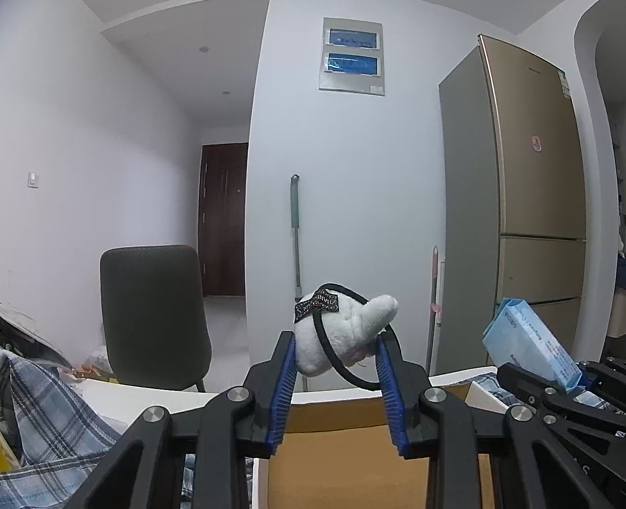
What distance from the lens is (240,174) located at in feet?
12.518

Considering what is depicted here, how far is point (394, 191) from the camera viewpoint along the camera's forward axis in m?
1.303

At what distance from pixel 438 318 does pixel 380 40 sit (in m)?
1.523

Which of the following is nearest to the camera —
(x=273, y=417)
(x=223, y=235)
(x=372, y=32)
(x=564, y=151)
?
(x=273, y=417)

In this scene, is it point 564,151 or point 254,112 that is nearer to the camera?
point 564,151

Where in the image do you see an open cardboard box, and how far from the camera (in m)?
[339,479], 0.194 m

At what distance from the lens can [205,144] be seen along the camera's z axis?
3.811 m

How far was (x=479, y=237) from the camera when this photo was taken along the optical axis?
38.97 inches

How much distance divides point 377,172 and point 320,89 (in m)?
0.506

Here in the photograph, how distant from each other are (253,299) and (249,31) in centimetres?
193.5

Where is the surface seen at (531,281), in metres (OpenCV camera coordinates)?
(0.791, 0.093, 0.833)

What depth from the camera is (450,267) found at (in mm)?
1260

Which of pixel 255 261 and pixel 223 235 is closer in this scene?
pixel 255 261

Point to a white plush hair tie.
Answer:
[343, 335]

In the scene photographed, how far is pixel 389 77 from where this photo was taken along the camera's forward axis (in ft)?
4.120

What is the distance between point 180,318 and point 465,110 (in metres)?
1.377

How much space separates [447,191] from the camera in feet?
4.173

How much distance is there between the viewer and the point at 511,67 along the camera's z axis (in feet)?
2.502

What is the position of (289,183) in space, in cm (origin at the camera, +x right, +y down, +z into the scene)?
(-10.9, -32.0, 129.2)
